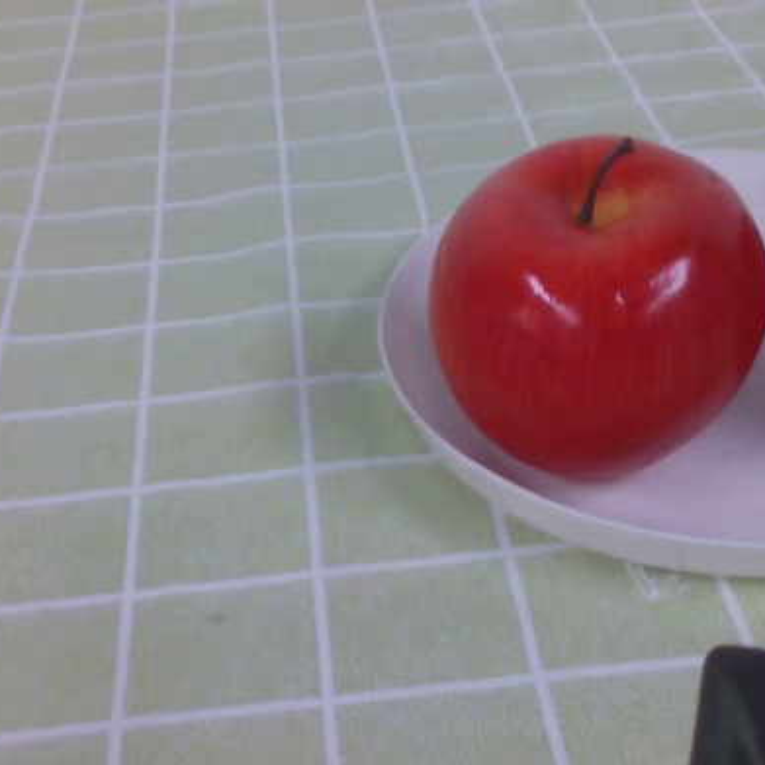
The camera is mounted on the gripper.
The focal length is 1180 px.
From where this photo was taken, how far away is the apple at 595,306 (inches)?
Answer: 10.3in
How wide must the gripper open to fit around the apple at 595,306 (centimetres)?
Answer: 8.1cm
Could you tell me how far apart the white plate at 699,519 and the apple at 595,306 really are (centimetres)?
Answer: 6.9cm
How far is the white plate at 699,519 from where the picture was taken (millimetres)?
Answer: 297mm
